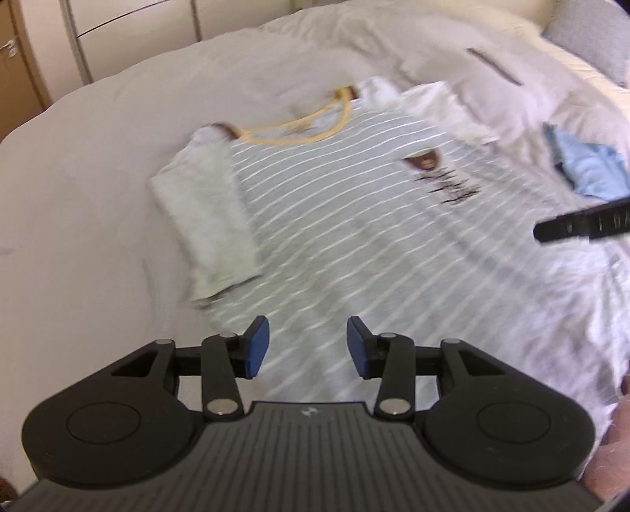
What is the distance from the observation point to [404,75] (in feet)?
1.832

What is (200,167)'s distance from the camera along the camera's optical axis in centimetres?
36.6

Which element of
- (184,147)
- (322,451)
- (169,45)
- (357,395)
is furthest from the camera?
(169,45)

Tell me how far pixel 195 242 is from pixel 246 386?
0.531 feet

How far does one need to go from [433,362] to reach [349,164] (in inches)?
13.04

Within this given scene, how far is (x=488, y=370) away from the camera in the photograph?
0.072 meters

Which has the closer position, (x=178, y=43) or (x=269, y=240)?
(x=269, y=240)

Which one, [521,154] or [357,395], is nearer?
[357,395]

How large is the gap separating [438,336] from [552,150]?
53.2cm

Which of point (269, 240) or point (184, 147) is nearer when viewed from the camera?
point (269, 240)

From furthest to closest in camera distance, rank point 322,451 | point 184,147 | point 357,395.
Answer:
point 184,147 → point 357,395 → point 322,451

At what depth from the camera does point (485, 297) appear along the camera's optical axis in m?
0.256

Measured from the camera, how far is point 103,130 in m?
0.466

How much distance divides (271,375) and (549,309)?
0.973 feet

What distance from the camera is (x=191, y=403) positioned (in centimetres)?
20.4

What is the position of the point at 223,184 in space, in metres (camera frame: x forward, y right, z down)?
(0.350, -0.113, -0.089)

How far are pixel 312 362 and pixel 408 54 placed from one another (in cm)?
71.9

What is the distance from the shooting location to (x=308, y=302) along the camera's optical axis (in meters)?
0.262

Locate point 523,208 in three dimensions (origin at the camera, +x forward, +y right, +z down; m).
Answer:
(0.324, 0.290, -0.064)

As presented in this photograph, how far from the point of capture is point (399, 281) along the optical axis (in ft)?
0.893

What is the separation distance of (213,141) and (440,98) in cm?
44.0

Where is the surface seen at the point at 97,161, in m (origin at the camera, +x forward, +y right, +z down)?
(0.401, -0.388, -0.167)

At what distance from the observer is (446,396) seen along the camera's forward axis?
6.1 cm
